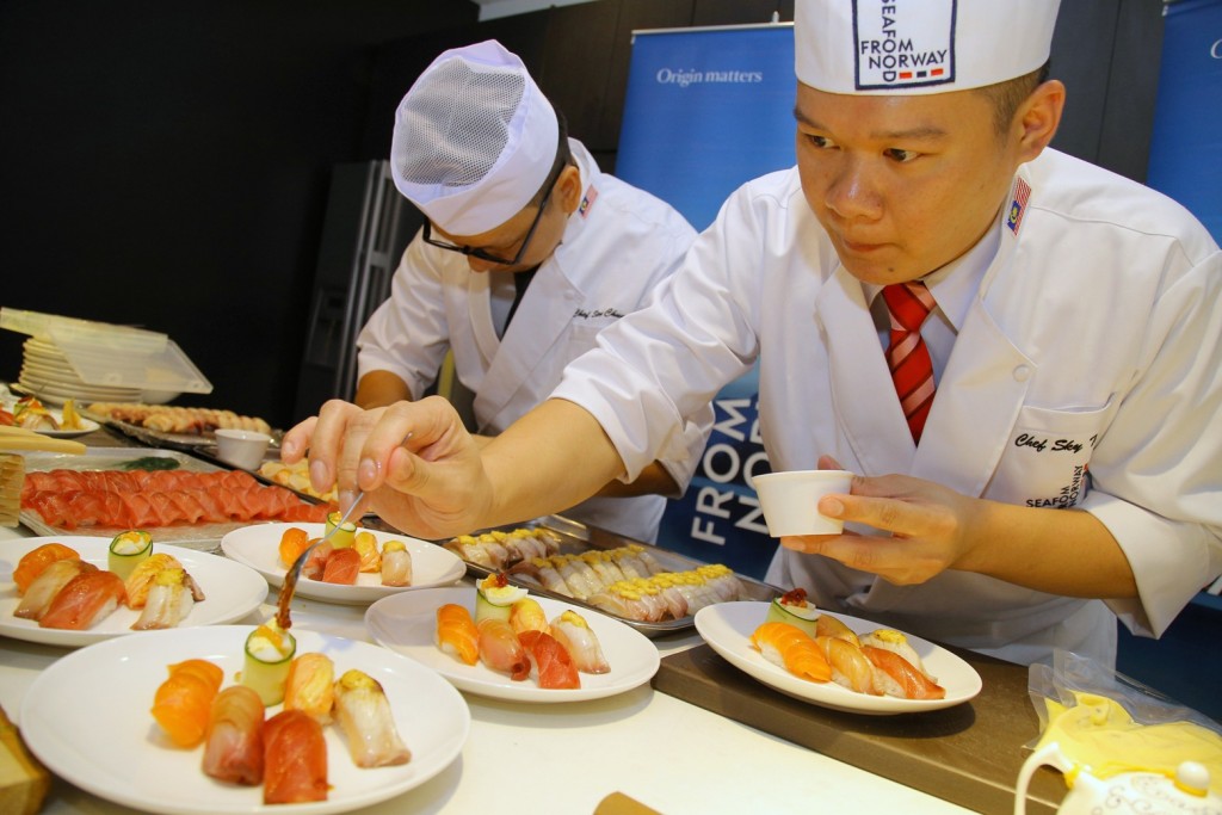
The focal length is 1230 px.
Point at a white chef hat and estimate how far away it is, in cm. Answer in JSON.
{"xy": [473, 140], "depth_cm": 150.3}
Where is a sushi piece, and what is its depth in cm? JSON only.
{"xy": [368, 722], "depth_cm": 84.2}
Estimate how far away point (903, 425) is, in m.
1.223
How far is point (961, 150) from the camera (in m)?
1.051
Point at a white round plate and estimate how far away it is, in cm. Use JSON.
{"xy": [480, 679], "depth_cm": 93.6}
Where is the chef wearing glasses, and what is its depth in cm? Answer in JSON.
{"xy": [517, 264], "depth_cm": 161.3}
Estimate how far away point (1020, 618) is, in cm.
129.2
